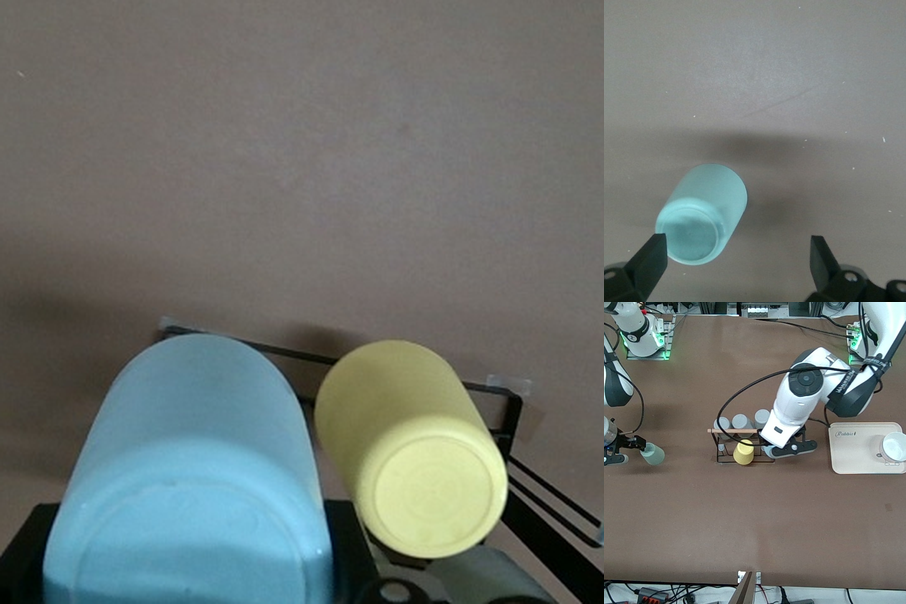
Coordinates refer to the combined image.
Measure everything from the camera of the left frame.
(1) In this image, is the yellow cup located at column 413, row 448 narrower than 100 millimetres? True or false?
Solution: True
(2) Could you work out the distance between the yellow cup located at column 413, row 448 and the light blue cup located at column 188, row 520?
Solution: ~130 millimetres
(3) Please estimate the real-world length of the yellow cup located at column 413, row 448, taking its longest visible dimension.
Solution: ~99 millimetres
